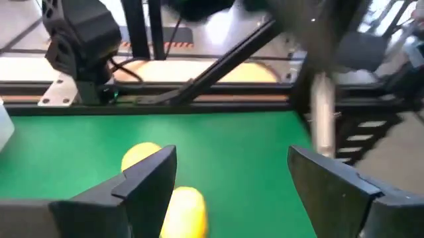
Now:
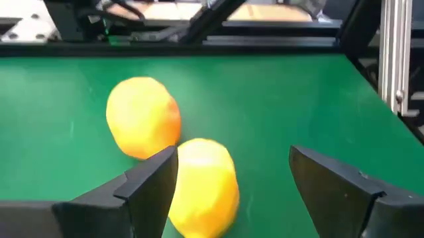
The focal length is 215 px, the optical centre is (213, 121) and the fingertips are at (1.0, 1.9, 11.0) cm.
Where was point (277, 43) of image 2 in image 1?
[245, 102]
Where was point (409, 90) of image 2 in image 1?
[336, 142]
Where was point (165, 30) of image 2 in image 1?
[160, 96]
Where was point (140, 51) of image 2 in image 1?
[141, 110]
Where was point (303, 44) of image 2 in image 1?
[264, 102]
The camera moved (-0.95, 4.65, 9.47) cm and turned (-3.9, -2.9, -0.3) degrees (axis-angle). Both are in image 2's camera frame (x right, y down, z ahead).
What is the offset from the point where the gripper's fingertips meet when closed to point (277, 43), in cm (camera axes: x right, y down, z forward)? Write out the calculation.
Match in image 1: (245, 102)
Lens distortion: small
With the camera's turn undone = (245, 102) rotated by (3.9, 2.9, 0.3) degrees = (257, 87)
Parallax in y = 87 - 43 = 44 px
Pixels from centre = 87 - 121 = -34 px
Depth = (focal length * move down - pixels from centre * move ahead) / parallax = (215 * 4.65 - (-34) * 9.47) / 44 = (999.75 - (-321.98)) / 44 = 1321.73 / 44 = 30.0 cm
Right of the camera = (x - centre x) * depth / focal length = (277 - 213) * 30.0 / 215 = 8.9 cm
Down from the camera = (y - centre y) * depth / focal length = (43 - 121) * 30.0 / 215 = -10.9 cm
Offset = (right, down, depth) - fingertips = (8.9, -10.9, 30.0) - (1.0, 1.9, 11.0) = (7.9, -12.8, 19.0) cm
Would closing now pinch that exact spot? no
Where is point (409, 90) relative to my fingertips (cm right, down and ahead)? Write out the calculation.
Match in image 1: (336, 142)
Lens distortion: small
With the camera's turn undone = (336, 142) rotated by (3.9, 2.9, 0.3) degrees = (350, 128)
Parallax in x = 350 - 409 = -59 px
Pixels from centre = 350 - 213 = 137 px
Depth = (focal length * move right - pixels from centre * move ahead) / parallax = (215 * (-0.95) - 137 * 9.47) / (-59) = (-204.25 - 1297.39) / (-59) = -1501.64 / (-59) = 25.5 cm
Right of the camera ~ 23.5 cm
Down from the camera ~ -3.7 cm
Offset = (right, down, depth) - fingertips = (23.5, -3.7, 25.5) - (1.0, 1.9, 11.0) = (22.5, -5.6, 14.5) cm
Would closing now pinch that exact spot? no
